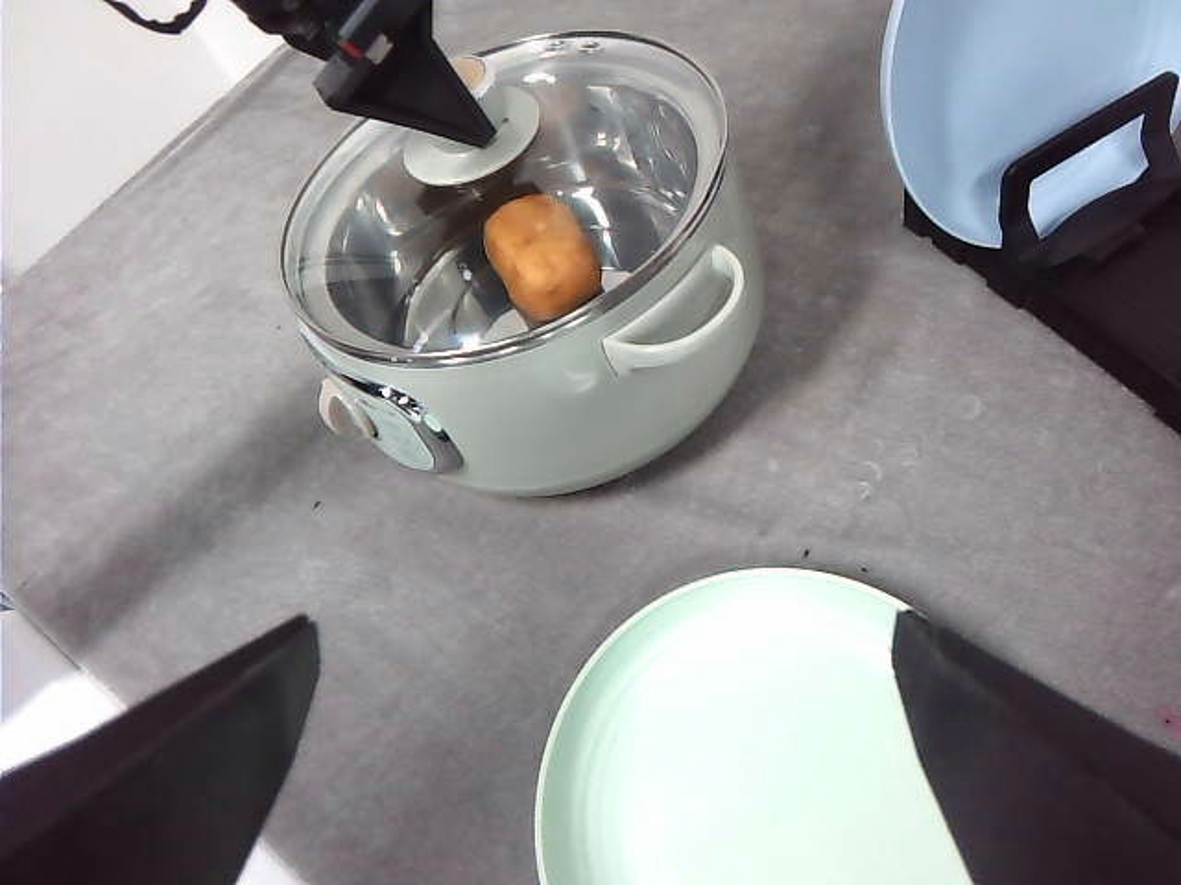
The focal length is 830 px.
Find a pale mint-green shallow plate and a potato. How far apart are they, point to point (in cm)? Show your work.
Pale mint-green shallow plate: pixel (731, 747), depth ≈ 36.5 cm
Potato: pixel (539, 247), depth ≈ 44.7 cm
Offset across the image ≈ 25.4 cm
Depth offset = 44.7 - 36.5 = 8.2 cm
Straight-line distance = √(offset across the image² + depth offset²) = √(25.4² + 8.2²) = 26.7 cm
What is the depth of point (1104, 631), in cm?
35.6
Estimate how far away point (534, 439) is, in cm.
39.8
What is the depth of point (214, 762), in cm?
9.0
